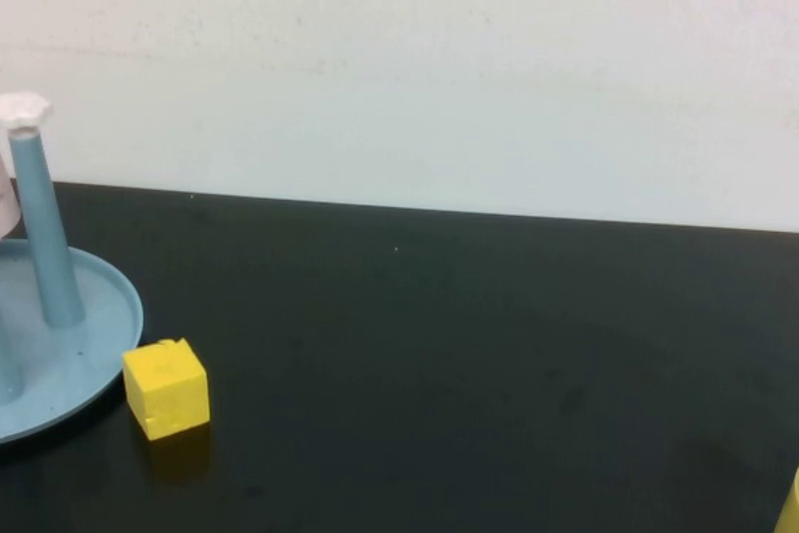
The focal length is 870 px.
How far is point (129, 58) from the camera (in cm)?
59.9
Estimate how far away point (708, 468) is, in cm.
46.0
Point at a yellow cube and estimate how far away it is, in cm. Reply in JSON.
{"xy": [165, 377], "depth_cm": 43.9}
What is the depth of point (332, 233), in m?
0.60
